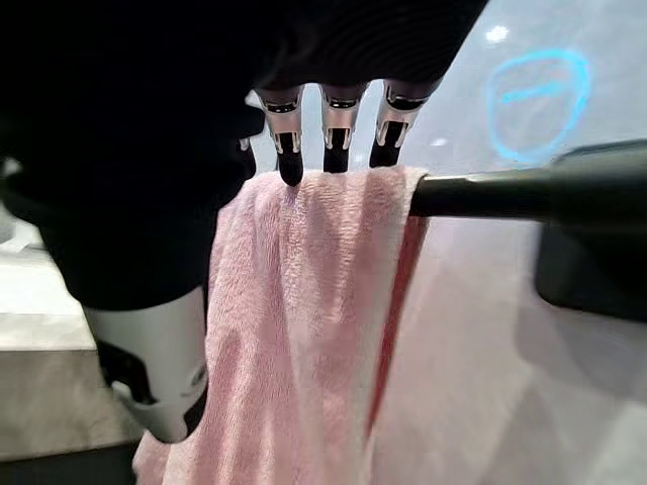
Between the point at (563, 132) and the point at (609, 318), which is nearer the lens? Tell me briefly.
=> Closer: the point at (609, 318)
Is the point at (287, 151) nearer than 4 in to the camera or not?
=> No.
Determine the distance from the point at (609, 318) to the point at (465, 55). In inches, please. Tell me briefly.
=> They're about 9.5 in apart.
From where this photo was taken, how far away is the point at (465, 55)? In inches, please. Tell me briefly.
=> About 10.6 in.
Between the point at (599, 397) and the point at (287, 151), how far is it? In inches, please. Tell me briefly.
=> About 6.2 in apart.
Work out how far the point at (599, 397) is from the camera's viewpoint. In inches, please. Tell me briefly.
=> I'd say 4.8 in.
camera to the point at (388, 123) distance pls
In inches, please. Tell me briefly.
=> Close to 5.3 in.
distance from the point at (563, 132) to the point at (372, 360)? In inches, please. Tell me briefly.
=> Just about 7.4 in.
